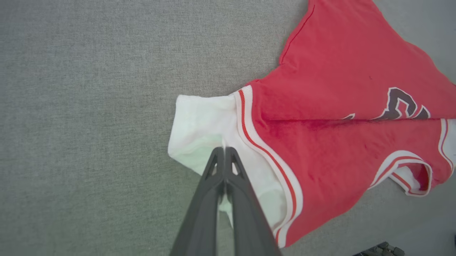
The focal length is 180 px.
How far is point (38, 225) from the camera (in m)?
0.116
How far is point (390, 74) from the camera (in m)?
0.227
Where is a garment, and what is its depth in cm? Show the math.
Position in the image: (352, 75)
Endpoints: (302, 18), (375, 185)
Size in pixels = √((375 − 302)² + (185 − 18)²) = 182 px
True size ≈ 20.5 cm
Depth = focal length × true size / size in pixels = 180 × 20.5 / 182 = 20.3 cm
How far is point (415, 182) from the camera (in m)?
0.203
